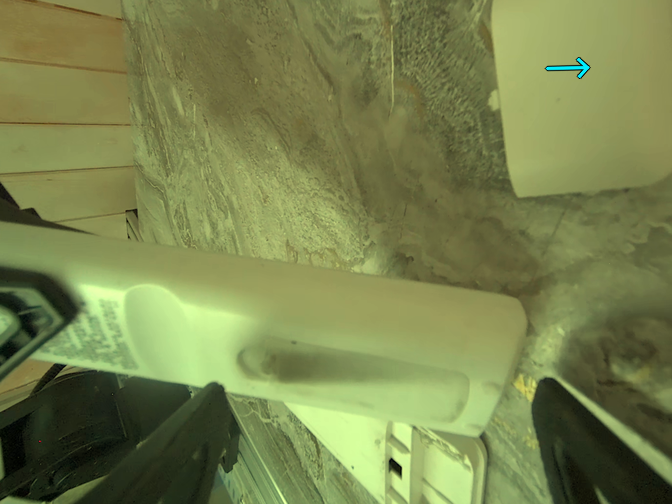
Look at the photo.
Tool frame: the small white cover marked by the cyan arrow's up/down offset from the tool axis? Up 0.082 m.
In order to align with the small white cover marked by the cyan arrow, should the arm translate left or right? Right.
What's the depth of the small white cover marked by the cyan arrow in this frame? 0.077 m.
